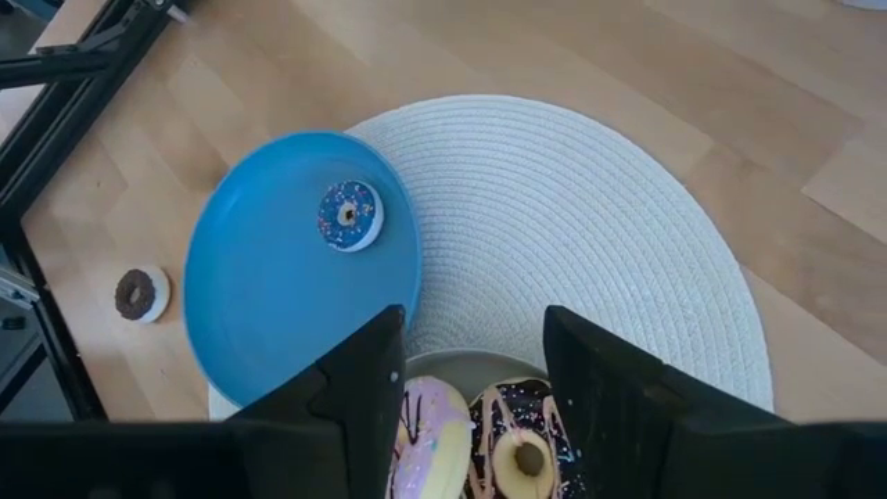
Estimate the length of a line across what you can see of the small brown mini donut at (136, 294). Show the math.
Physical size: about 4.9 cm
Opposite edges: (143, 268), (143, 323)
Size in the image = 323 - 268 = 55 px
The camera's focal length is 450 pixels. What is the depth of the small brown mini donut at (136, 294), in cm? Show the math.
Depth = focal length * physical size / size in the image = 450 * 4.9 / 55 = 40.1 cm
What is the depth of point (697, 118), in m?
0.263
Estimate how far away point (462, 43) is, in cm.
33.0
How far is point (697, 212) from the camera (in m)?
0.253
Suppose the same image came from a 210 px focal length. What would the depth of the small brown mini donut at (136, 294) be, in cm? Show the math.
Depth = focal length * physical size / size in the image = 210 * 4.9 / 55 = 18.7 cm
